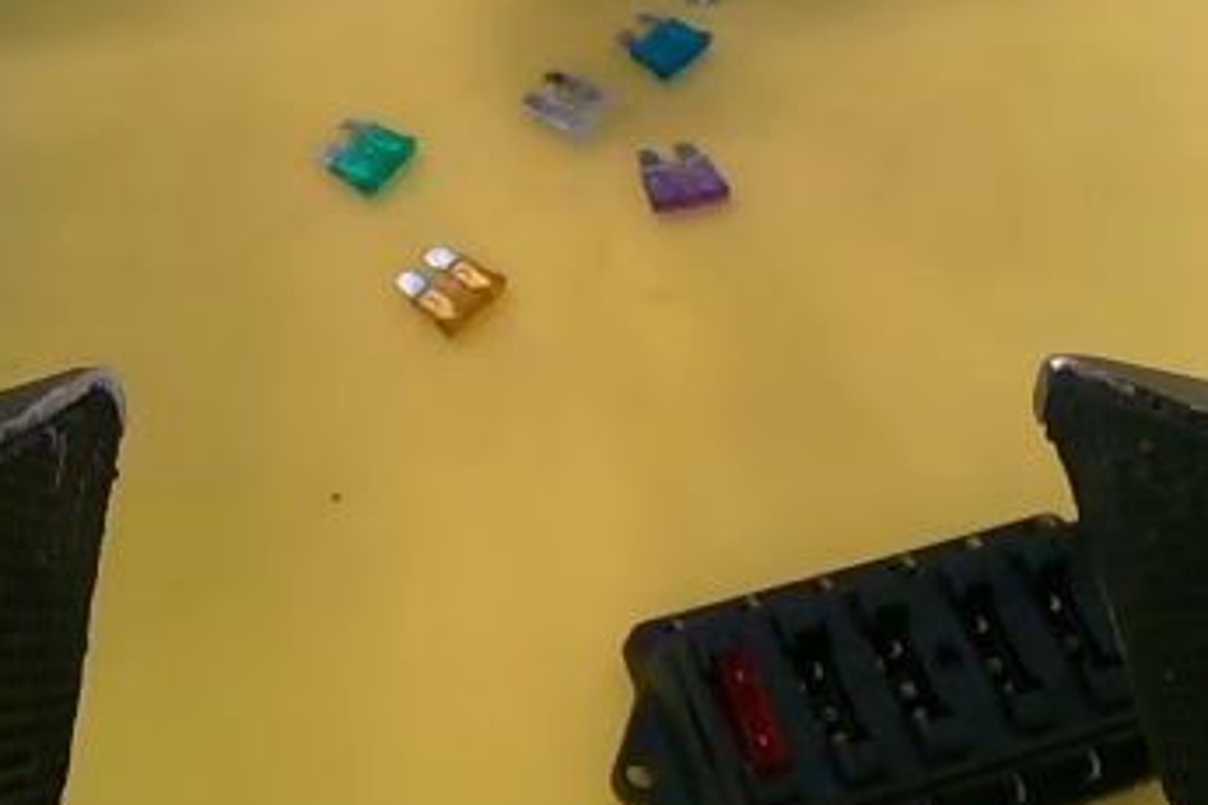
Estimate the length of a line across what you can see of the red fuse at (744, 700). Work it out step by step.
Real size: about 1.9 cm
Opposite edges: (726, 654), (772, 771)
Size in the image = sqrt((772 - 726)^2 + (771 - 654)^2) = 126 px
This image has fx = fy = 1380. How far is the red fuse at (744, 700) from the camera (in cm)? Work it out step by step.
Depth = focal length * real size / size in the image = 1380 * 1.9 / 126 = 20.8 cm
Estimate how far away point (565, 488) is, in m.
0.277
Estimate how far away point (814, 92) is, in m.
0.344
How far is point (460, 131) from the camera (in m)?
0.330
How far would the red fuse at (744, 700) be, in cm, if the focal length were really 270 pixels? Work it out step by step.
Depth = focal length * real size / size in the image = 270 * 1.9 / 126 = 4.1 cm
